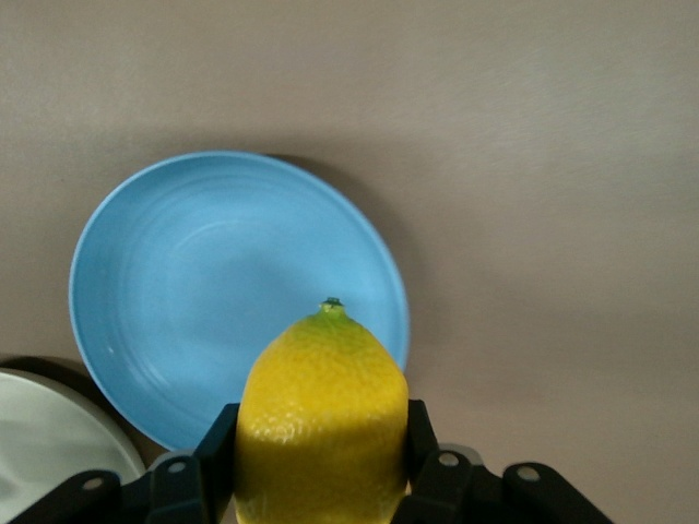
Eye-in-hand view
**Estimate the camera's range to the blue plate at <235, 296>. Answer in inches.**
10.2 inches

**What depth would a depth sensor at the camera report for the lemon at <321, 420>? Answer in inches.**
4.7 inches

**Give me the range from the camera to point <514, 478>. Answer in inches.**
4.1 inches

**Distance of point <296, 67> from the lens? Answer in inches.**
8.9 inches

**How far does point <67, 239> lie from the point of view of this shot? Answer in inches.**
10.5 inches

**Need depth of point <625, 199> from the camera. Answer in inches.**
9.0 inches

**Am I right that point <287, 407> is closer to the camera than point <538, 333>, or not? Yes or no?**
yes

